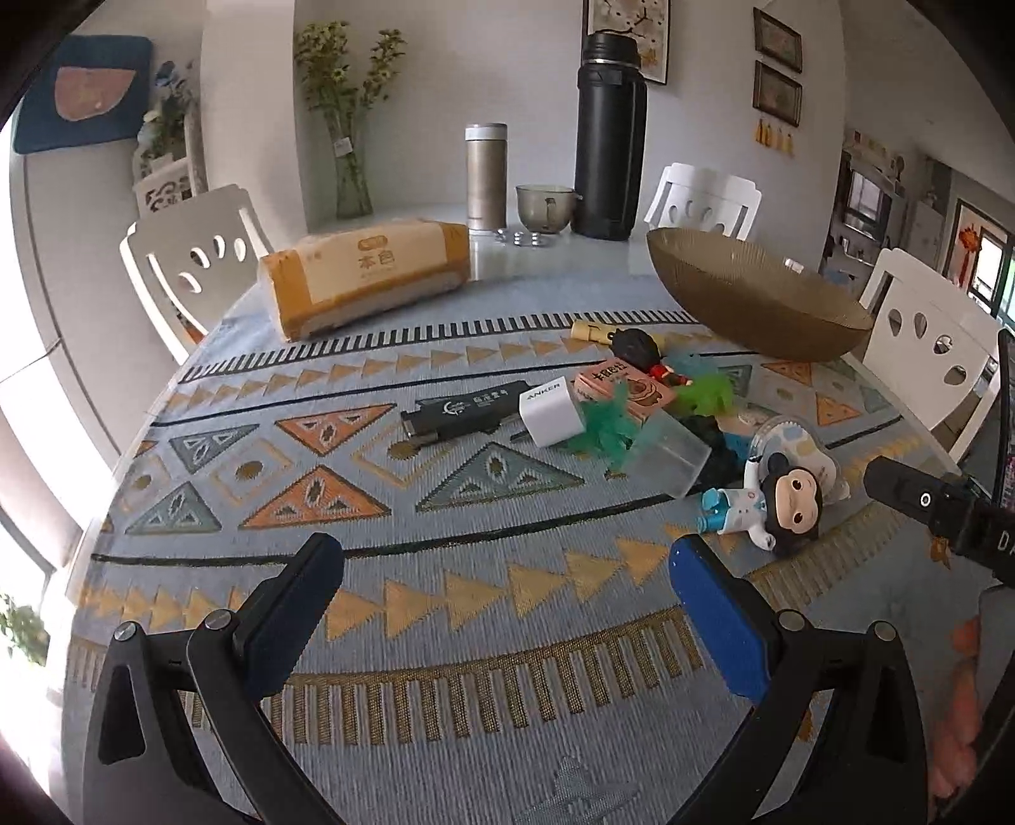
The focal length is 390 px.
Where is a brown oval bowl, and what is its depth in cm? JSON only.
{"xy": [754, 298], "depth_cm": 24.0}
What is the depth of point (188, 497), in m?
0.178
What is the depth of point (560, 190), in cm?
57.9
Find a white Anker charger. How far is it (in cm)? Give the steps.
Pixel: (547, 409)
Edge pixels: (540, 385), (561, 441)
Apparent span = sqrt((561 - 540)^2 + (441 - 385)^2) = 60 px
Physical span: about 3.2 cm
Depth = focal length * physical span / apparent span = 390 * 3.2 / 60 = 20.8 cm
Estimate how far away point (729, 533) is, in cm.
17.1
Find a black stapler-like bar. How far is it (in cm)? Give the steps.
Pixel: (464, 413)
Edge pixels: (463, 393), (473, 432)
Apparent span = sqrt((473 - 463)^2 + (432 - 393)^2) = 40 px
Physical span: about 2.5 cm
Depth = focal length * physical span / apparent span = 390 * 2.5 / 40 = 24.4 cm
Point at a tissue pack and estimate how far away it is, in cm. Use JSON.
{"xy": [368, 275], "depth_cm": 31.8}
